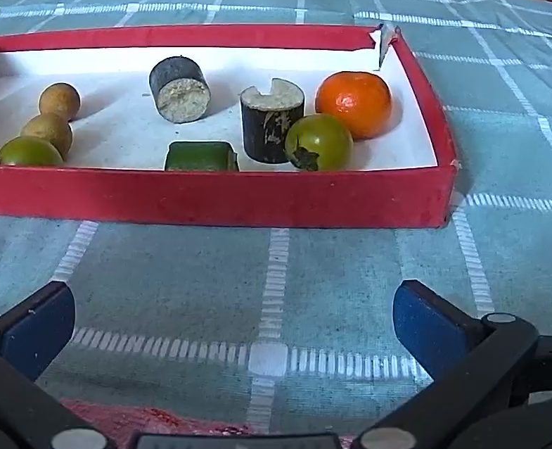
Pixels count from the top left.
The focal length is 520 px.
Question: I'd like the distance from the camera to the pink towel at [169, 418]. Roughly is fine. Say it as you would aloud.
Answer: Six inches.

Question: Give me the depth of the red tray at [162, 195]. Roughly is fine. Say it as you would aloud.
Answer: Nine inches.

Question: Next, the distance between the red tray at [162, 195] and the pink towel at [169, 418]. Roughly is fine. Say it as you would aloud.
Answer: Four inches.

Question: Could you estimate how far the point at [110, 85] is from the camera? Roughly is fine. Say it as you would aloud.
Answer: Fourteen inches.

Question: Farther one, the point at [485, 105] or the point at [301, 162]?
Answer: The point at [485, 105].

